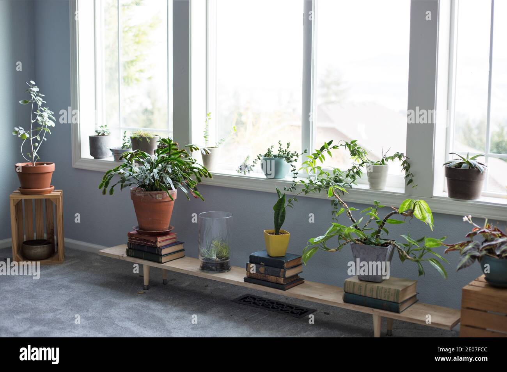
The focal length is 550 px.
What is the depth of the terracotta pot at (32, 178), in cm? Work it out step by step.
Endpoints: (15, 170), (54, 170)
Physical span ≈ 30.4 cm
Span in the image = 54 − 15 = 39 px
Distance from the camera = focal length × physical span ÷ span in the image = 550 × 30.4 ÷ 39 = 428.7 cm
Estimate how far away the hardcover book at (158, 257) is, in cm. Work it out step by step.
Endpoints: (126, 255), (184, 256)
Physical span ≈ 38.5 cm
Span in the image = √((184 − 126)² + (256 − 255)²) = 58 px
Distance from the camera = focal length × physical span ÷ span in the image = 550 × 38.5 ÷ 58 = 365.1 cm
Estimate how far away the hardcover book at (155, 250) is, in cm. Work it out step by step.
Endpoints: (127, 248), (183, 247)
Physical span ≈ 37.1 cm
Span in the image = √((183 − 127)² + (248 − 247)²) = 56 px
Distance from the camera = focal length × physical span ÷ span in the image = 550 × 37.1 ÷ 56 = 364.4 cm
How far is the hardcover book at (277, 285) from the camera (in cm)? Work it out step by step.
Endpoints: (244, 282), (304, 281)
Physical span ≈ 34.5 cm
Span in the image = √((304 − 244)² + (282 − 281)²) = 60 px
Distance from the camera = focal length × physical span ÷ span in the image = 550 × 34.5 ÷ 60 = 316.2 cm
